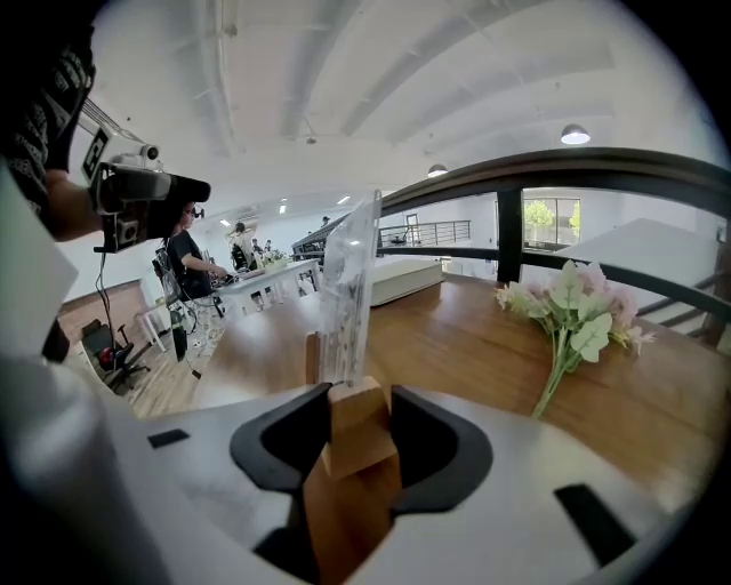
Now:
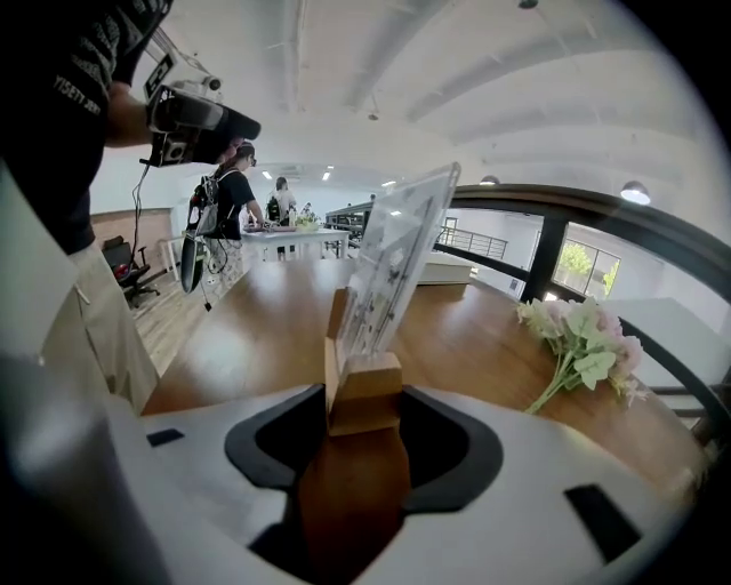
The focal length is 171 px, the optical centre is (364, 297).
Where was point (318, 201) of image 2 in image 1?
[279, 234]
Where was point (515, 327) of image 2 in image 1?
[500, 316]
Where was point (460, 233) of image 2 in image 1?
[424, 227]
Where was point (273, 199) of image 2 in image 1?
[235, 246]
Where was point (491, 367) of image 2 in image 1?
[485, 371]
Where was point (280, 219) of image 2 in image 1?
[248, 264]
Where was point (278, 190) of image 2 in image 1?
[238, 235]
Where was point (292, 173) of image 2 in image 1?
[249, 214]
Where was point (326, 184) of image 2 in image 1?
[284, 217]
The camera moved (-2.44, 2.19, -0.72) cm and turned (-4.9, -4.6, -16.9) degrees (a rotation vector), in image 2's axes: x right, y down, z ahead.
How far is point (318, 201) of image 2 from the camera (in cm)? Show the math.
Same point in image 1: (279, 234)
Lens distortion: too large to triangulate
Depth ≈ 448.5 cm
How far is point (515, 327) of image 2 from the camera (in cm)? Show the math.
Same point in image 1: (500, 316)
Lens distortion: too large to triangulate
Depth ≈ 21.2 cm
